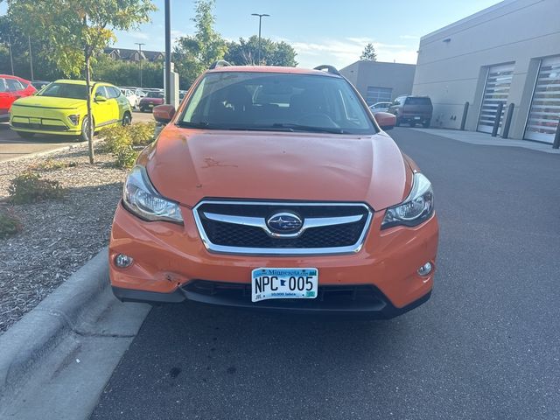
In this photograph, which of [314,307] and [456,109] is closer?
[314,307]

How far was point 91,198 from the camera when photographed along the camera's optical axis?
533cm

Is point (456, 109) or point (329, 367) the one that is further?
point (456, 109)

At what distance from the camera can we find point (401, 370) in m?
2.50

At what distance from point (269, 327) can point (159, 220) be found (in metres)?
1.09

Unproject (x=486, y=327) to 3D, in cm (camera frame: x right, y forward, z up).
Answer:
(144, 301, -82)

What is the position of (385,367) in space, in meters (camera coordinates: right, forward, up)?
(0.62, 2.52, -0.93)

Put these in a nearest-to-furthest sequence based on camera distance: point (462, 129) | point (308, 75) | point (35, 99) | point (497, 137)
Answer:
point (308, 75)
point (35, 99)
point (497, 137)
point (462, 129)

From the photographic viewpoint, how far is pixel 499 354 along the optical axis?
2.69m

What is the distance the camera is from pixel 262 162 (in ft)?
8.52

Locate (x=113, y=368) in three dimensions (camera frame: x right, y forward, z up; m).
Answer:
(-0.93, 2.41, -0.89)

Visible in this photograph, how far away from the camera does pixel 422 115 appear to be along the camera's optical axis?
24.8m

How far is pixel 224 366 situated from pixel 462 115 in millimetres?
25078

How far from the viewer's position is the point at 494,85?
2197cm

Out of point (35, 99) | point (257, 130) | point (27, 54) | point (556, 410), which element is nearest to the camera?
point (556, 410)

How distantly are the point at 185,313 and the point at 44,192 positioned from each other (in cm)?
299

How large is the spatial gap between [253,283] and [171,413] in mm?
737

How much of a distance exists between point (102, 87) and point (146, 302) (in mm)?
11420

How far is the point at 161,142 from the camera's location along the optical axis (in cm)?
305

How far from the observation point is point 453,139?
17.7 metres

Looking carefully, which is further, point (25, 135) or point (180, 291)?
point (25, 135)

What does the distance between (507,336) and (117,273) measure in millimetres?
2551

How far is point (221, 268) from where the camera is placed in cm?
221
